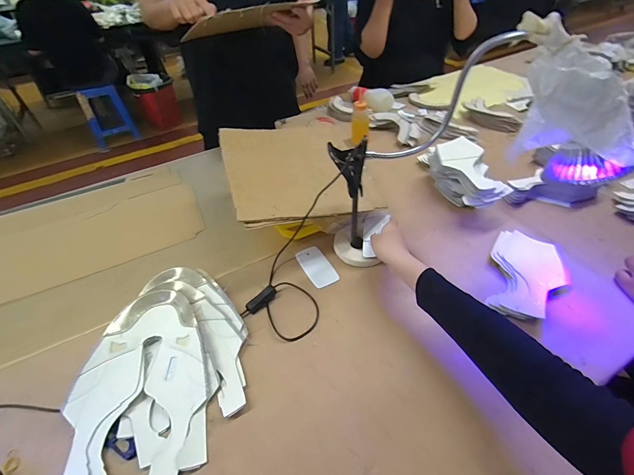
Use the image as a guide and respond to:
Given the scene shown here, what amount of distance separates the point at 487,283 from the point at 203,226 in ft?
1.94

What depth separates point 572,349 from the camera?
447mm

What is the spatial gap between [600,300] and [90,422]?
2.566 feet

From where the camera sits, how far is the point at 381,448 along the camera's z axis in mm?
414

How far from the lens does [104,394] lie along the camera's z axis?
457 millimetres

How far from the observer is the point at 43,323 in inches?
23.45

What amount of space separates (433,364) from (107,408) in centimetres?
47.7

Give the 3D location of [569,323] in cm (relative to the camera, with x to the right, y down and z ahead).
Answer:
(38.0, 12.9, 47.8)

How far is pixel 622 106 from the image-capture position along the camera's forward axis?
1.153 feet

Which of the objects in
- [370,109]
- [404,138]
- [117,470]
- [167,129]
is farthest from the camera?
[167,129]

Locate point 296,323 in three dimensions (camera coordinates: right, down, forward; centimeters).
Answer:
(-3.5, 14.6, 54.3)

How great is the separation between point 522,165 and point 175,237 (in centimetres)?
86.2

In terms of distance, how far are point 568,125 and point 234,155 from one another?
54.0cm

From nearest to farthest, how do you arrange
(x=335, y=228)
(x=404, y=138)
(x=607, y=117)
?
(x=607, y=117), (x=335, y=228), (x=404, y=138)

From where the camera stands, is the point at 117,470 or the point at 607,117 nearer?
the point at 607,117

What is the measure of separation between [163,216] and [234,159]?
29.0 centimetres

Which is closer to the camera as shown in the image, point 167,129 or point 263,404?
point 263,404

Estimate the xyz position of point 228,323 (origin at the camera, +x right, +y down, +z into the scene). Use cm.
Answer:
(-14.7, 14.3, 52.9)

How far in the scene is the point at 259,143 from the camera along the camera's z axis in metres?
0.69

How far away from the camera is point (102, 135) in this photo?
2286mm

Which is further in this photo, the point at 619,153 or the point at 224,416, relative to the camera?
the point at 224,416

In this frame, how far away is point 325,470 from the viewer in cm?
39.7

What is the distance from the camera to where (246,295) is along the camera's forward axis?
58.7 centimetres
